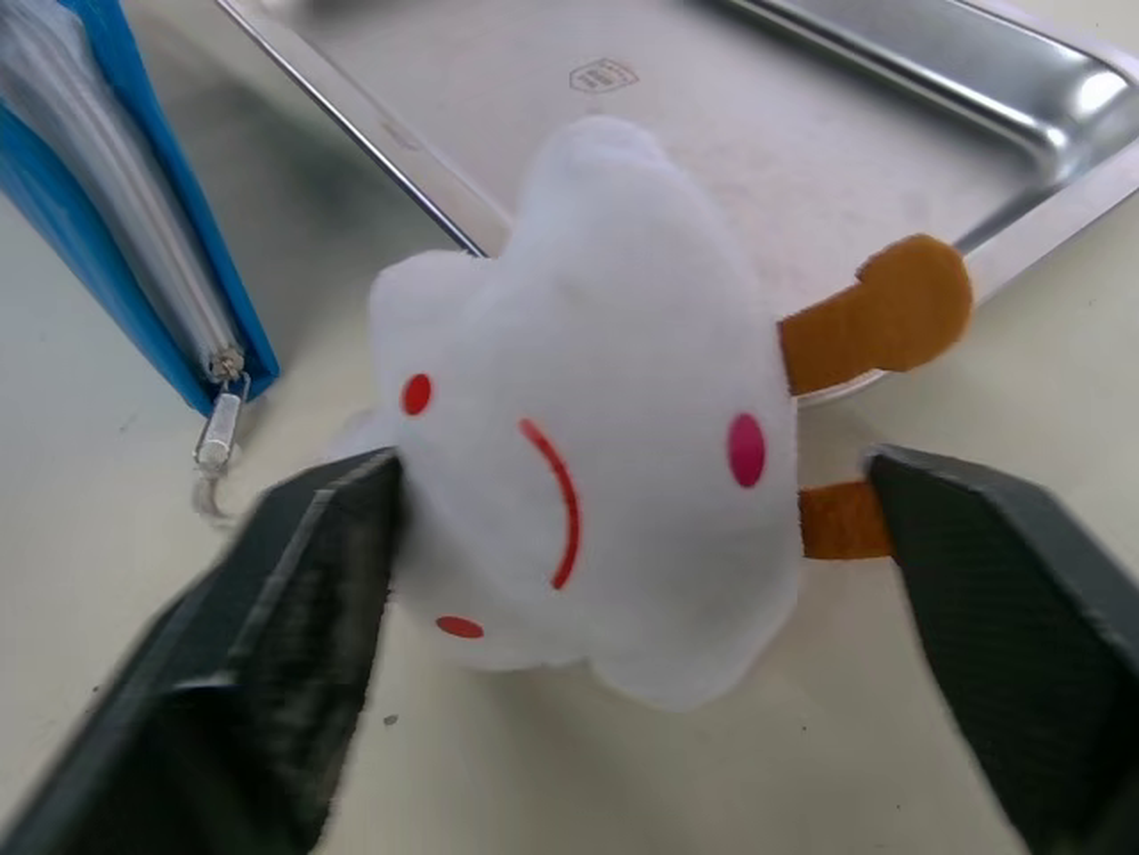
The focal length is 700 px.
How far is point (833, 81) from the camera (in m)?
0.266
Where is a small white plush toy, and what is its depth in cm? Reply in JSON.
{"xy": [588, 417], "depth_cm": 8.4}
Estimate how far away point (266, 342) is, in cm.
15.9
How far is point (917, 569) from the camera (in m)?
0.087
